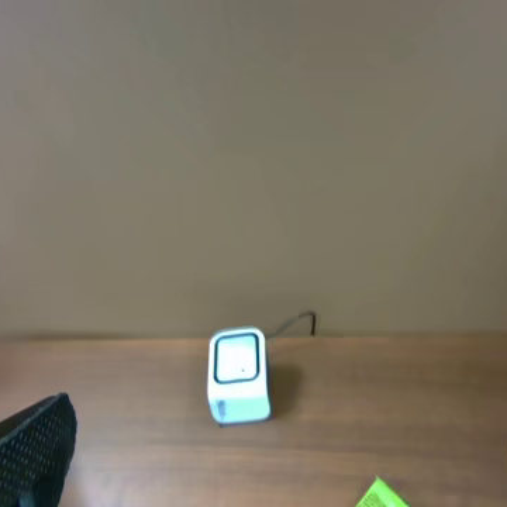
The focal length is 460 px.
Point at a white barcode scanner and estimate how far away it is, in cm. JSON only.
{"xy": [237, 352], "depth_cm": 71.0}
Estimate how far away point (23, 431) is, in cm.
7.7
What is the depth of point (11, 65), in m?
0.62
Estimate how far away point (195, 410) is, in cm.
72.5
